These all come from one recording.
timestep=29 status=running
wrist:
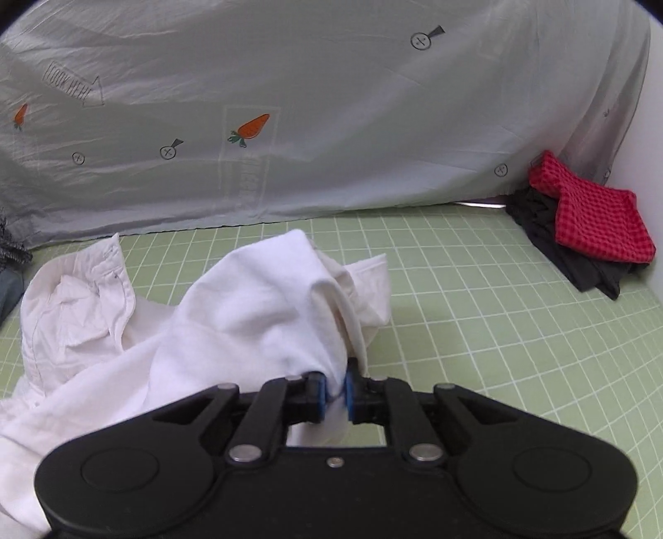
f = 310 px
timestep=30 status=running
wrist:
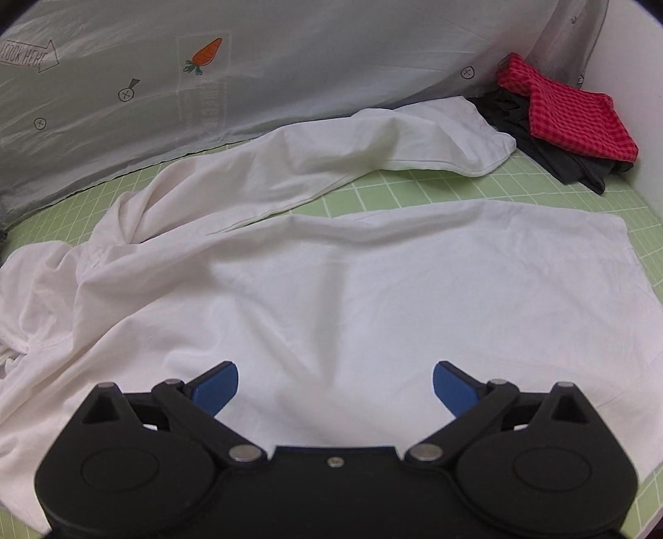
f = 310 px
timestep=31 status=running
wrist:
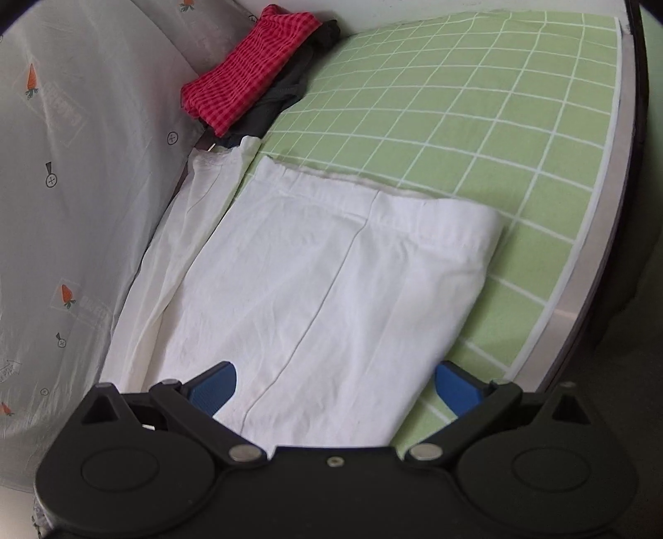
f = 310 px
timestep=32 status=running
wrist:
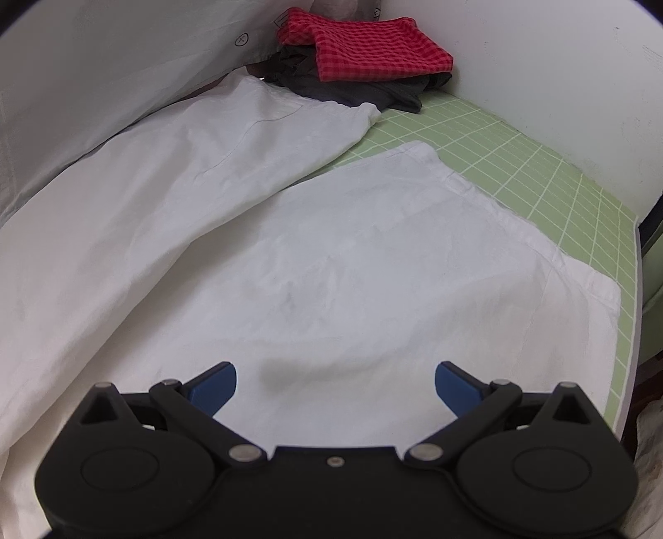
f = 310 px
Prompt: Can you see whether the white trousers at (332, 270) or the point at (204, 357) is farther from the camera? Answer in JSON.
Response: {"value": "white trousers at (332, 270)"}

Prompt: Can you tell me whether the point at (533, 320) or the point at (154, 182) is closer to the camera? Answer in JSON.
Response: {"value": "point at (533, 320)"}

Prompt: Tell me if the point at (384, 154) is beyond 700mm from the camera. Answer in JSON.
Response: {"value": false}

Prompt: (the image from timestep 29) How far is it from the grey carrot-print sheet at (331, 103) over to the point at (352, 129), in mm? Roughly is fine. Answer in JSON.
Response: {"value_mm": 50}

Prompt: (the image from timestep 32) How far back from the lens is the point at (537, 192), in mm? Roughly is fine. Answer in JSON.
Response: {"value_mm": 330}

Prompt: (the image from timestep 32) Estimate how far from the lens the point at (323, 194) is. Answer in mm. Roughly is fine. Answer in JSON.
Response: {"value_mm": 268}

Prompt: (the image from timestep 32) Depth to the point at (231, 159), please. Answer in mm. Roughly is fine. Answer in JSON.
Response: {"value_mm": 280}

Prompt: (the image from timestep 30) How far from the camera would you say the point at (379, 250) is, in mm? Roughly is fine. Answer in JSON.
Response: {"value_mm": 283}

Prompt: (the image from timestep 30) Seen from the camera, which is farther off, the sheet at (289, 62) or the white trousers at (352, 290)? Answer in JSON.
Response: {"value": "sheet"}

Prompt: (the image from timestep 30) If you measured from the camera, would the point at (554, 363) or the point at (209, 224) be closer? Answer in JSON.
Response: {"value": "point at (554, 363)"}

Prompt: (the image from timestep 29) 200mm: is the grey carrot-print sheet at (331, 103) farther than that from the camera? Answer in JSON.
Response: {"value": true}

